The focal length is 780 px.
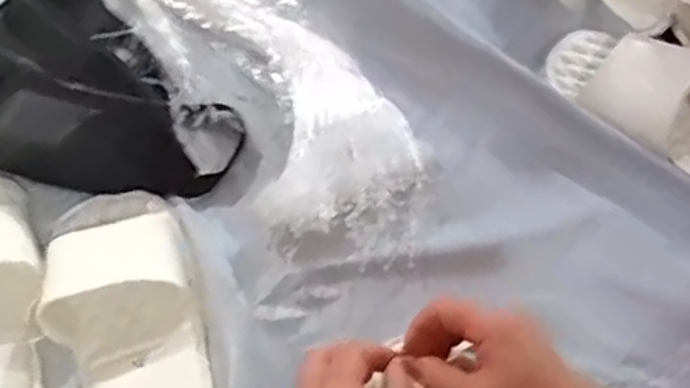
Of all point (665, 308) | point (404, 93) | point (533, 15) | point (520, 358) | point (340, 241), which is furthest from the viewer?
point (533, 15)

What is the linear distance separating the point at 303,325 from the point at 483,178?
202 millimetres

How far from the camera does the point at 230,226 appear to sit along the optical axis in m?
0.659

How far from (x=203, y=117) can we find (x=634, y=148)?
0.376 meters

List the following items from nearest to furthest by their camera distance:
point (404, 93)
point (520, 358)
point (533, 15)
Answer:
point (520, 358)
point (404, 93)
point (533, 15)

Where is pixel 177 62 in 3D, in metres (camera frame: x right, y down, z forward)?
(-0.150, -0.122, 0.757)

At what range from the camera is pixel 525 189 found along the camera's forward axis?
2.173 ft

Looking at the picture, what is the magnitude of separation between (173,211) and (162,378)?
14.2cm

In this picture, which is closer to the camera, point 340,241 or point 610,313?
point 610,313

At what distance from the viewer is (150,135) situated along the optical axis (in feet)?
2.250

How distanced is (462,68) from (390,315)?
243 mm

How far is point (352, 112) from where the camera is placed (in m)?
0.699

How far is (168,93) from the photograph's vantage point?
74.7 centimetres

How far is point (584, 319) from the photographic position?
57.0 centimetres

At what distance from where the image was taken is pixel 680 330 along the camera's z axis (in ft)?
1.795

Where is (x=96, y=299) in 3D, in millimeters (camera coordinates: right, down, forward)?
(-181, 79, 626)

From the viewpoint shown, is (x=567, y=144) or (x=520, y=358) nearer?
(x=520, y=358)

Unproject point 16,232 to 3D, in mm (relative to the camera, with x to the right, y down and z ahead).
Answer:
(-241, 29, 637)

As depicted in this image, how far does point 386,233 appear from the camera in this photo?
0.629 metres

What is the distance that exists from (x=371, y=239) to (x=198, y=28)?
30.6cm

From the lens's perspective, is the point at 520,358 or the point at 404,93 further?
the point at 404,93

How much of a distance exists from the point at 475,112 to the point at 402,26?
123 millimetres

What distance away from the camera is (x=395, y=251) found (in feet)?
2.033
